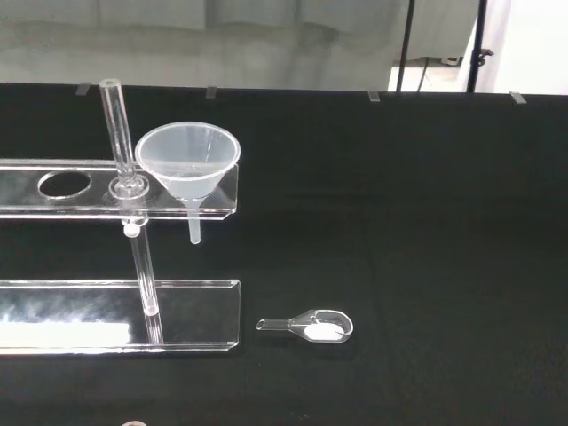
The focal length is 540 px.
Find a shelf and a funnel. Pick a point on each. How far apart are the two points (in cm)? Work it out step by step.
Shelf: at (13, 190), depth ≈ 49.1 cm
Funnel: at (188, 160), depth ≈ 51.1 cm
Gap across the image ≈ 15.5 cm
Depth gap = 51.1 - 49.1 = 2.0 cm
Straight-line distance = sqrt(gap across the image^2 + depth gap^2) = sqrt(15.5^2 + 2.0^2) = 15.6 cm
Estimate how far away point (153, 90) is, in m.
1.023
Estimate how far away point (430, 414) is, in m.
0.542
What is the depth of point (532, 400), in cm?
56.0
